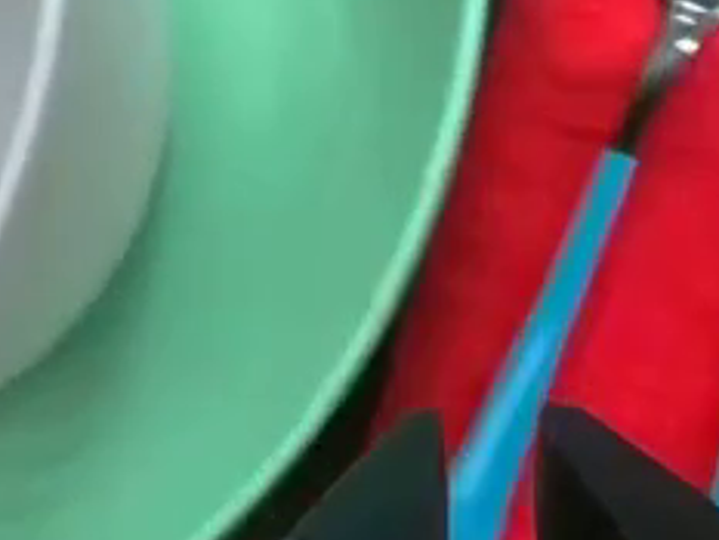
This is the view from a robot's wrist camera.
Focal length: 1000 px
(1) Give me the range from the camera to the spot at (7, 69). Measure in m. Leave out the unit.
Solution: 0.220
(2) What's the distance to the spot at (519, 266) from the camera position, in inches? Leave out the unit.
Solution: 6.9
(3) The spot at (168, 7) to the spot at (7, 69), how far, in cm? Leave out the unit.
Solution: 4.0
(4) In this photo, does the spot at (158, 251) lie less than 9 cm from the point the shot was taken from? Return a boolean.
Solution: false
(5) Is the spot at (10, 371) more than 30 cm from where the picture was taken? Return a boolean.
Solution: false
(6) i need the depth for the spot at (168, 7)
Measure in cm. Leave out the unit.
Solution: 20.8
